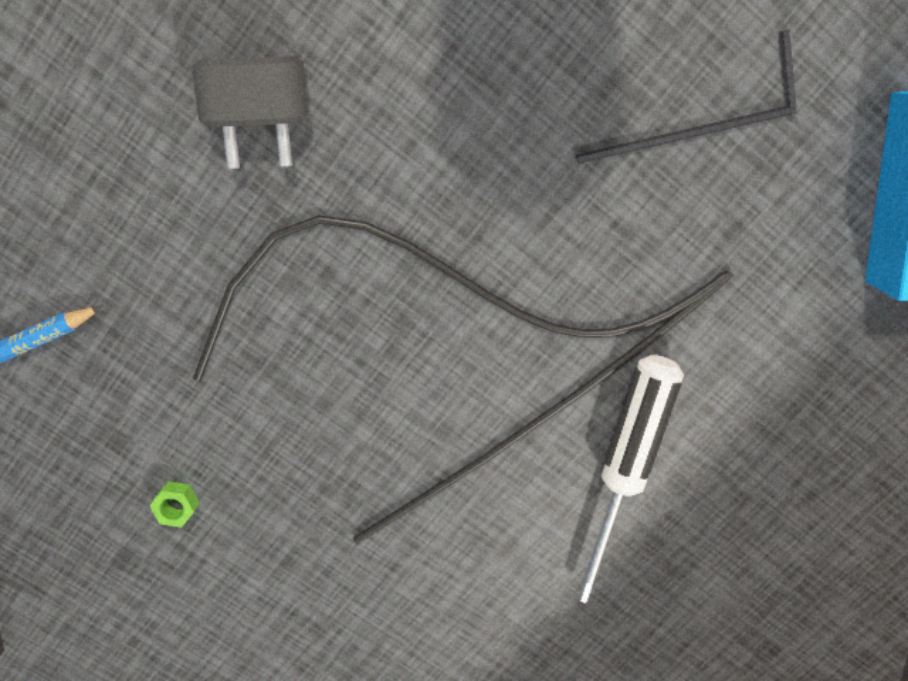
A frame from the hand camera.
(1) gap between jaw tips and the plug at <251, 98>?
Solution: 9.6 in
(2) Would the screwdriver at <634, 443> remain out ahead of the end effector after it moves 5 in forward? Reply YES or NO.
Solution: YES
(3) Report the hex key at <715, 125>'s offset above or below the gripper's aim line in the tool frame.
Solution: 0.6 in up
(4) Looking at the image, is the screwdriver at <634, 443> situated on the gripper's left or right?
Solution: right
(5) hmm, the hex key at <715, 125>... left of my hand or right?
Solution: right
